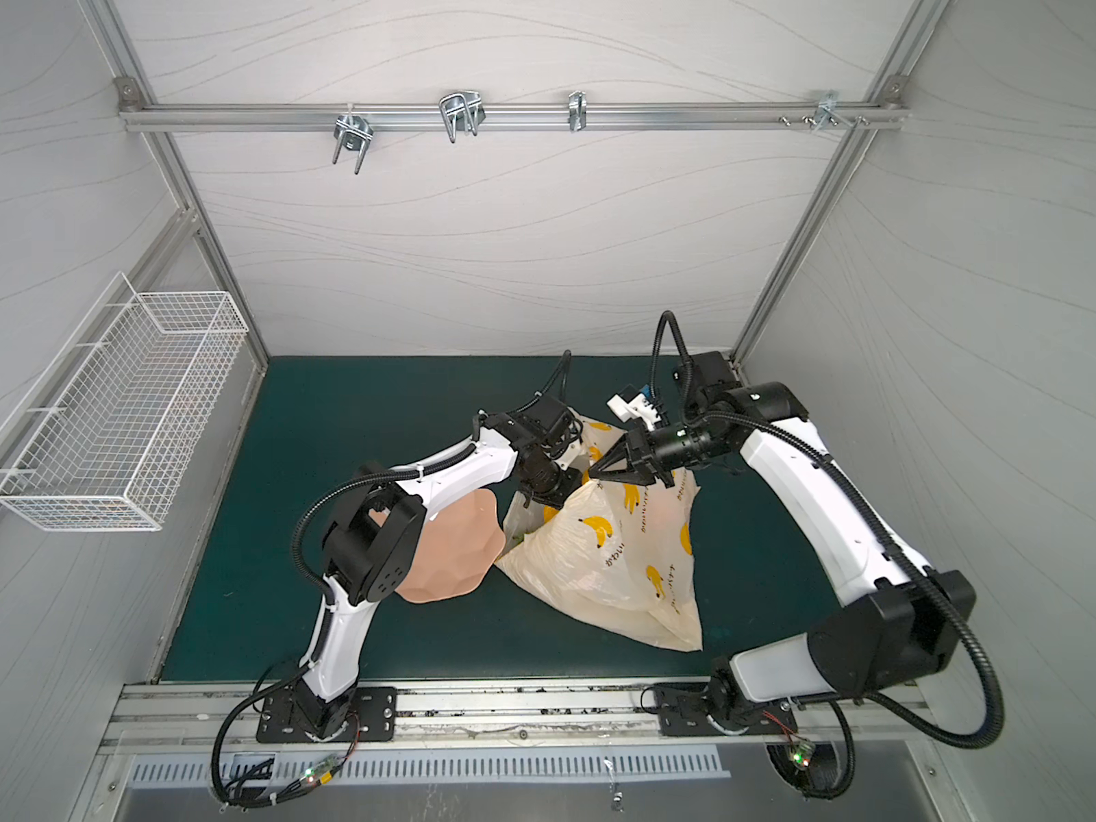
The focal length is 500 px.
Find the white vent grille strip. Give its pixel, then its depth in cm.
(291, 767), 71.1 cm
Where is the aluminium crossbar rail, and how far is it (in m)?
(134, 116), 0.793 m
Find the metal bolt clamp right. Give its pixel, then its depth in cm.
(827, 111), 78.7 cm
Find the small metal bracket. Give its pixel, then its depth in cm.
(577, 114), 80.2 cm
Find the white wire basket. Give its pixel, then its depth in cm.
(110, 429), 70.4 cm
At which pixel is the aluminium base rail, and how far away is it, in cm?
(147, 718), 76.1 cm
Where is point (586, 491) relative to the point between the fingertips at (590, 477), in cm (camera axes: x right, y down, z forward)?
-0.9, 1.8, -1.3
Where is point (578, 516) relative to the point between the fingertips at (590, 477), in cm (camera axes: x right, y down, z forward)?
-1.8, 5.6, -0.2
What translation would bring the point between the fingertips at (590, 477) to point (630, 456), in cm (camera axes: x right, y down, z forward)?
3.5, -3.8, -7.5
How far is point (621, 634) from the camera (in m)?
0.801
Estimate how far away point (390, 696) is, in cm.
76.2
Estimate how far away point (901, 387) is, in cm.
80.7
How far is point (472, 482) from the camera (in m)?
0.616
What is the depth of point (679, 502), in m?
0.870
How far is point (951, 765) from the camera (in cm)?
72.5
